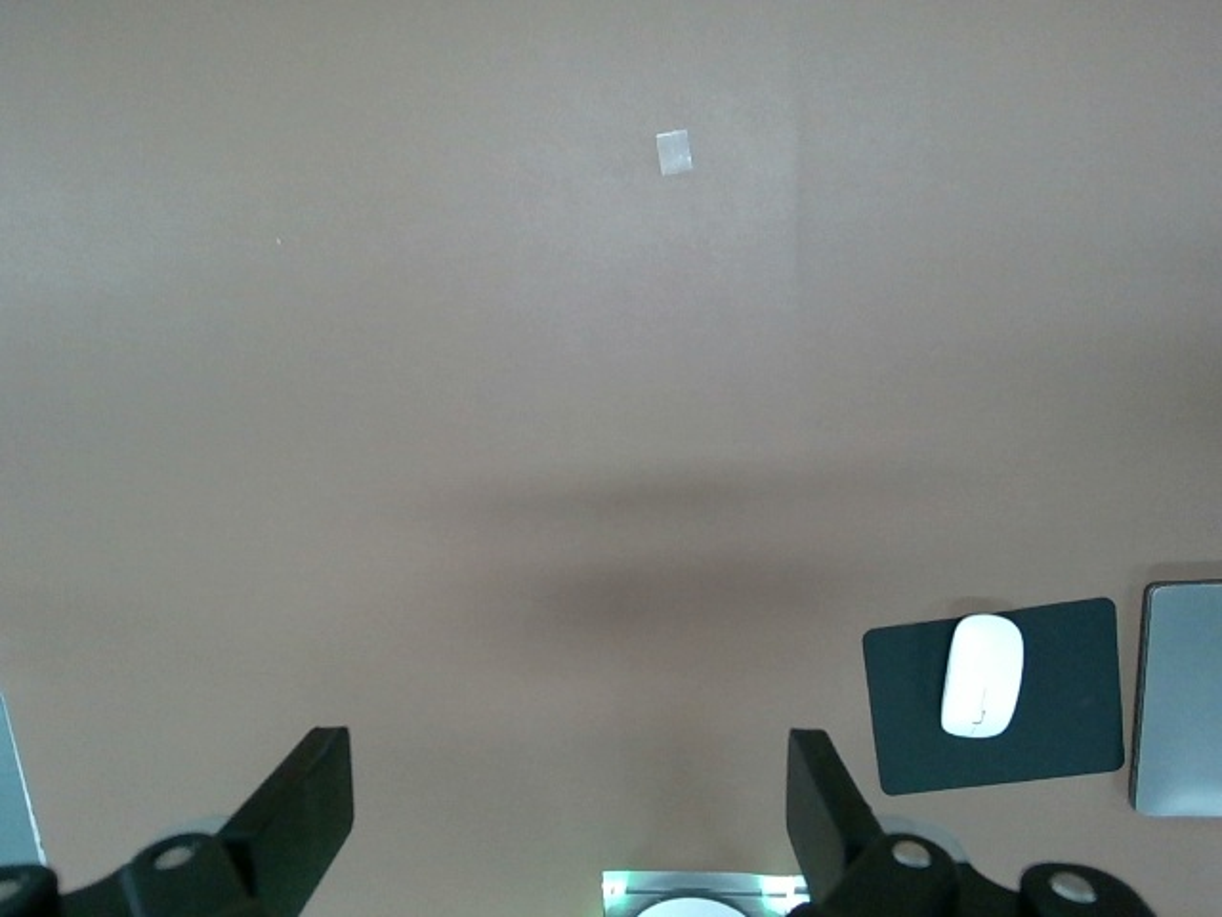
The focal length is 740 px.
Please work out how wide the mouse at [986, 648] is.
A. 1 centimeter
B. 3 centimeters
C. 6 centimeters
C.
